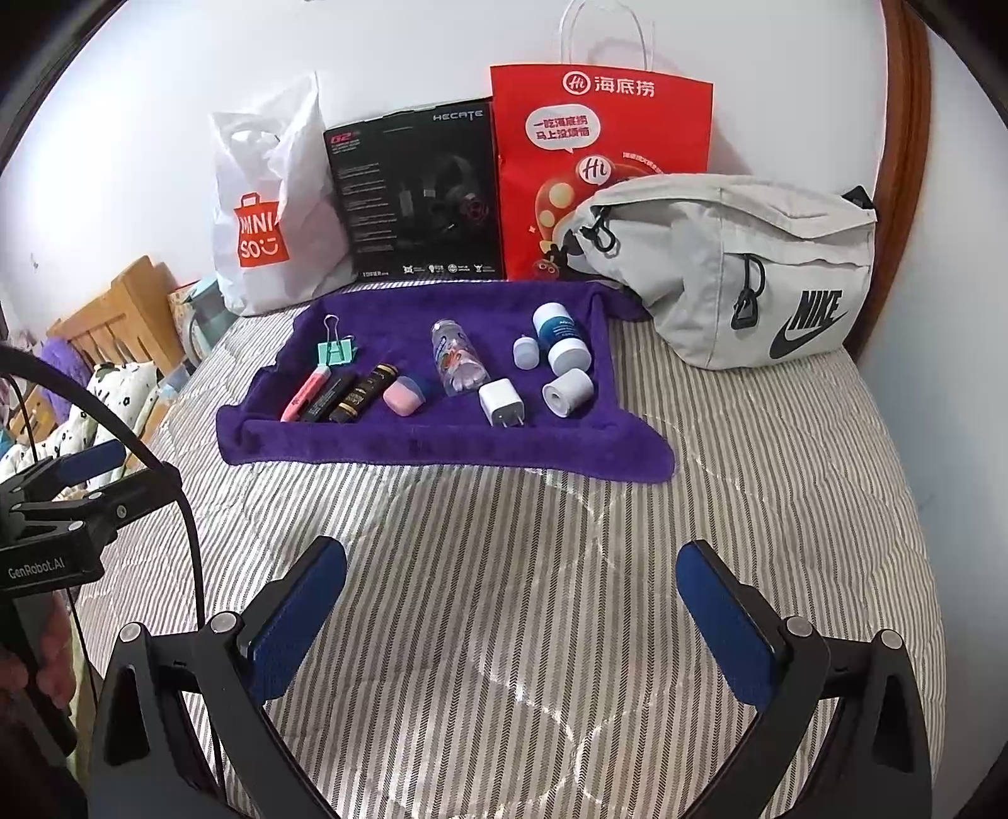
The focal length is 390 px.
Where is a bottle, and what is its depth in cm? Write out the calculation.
Position in the image: (460, 368)
Opposite edges: (436, 365), (473, 347)
Size in the image = √((473 − 436)² + (365 − 347)²) = 41 px
True size ≈ 3.6 cm
Distance from the camera = focal length × true size / size in the image = 390 × 3.6 / 41 = 34.2 cm
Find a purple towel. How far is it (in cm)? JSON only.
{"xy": [603, 441], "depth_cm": 25.9}
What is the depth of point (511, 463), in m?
0.29
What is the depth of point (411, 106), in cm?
33.5
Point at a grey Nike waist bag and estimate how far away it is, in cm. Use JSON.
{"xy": [747, 271], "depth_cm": 26.4}
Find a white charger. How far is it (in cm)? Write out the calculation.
Position in the image: (502, 405)
Opposite edges: (484, 412), (520, 398)
Size in the image = √((520 − 484)² + (412 − 398)²) = 39 px
True size ≈ 3.0 cm
Distance from the camera = focal length × true size / size in the image = 390 × 3.0 / 39 = 30.0 cm
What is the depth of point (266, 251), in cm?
38.6
